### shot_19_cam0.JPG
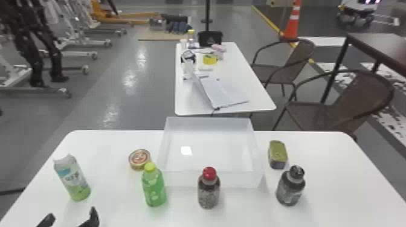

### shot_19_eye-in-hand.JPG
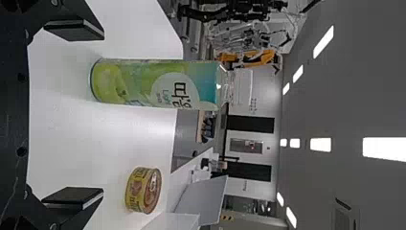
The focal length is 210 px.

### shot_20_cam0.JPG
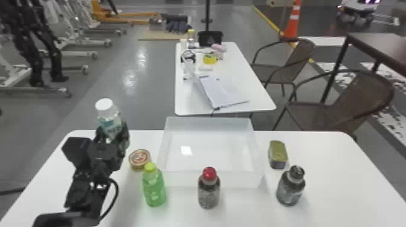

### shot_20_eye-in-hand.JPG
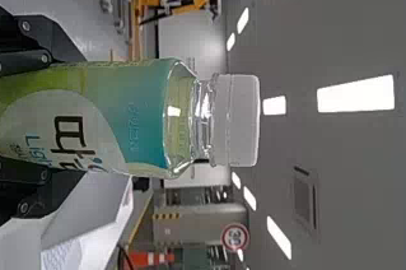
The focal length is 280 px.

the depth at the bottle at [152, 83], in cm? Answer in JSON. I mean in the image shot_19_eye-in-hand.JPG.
{"estimate_cm": 21.9}
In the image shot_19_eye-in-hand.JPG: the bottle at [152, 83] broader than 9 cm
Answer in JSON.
{"estimate": false}
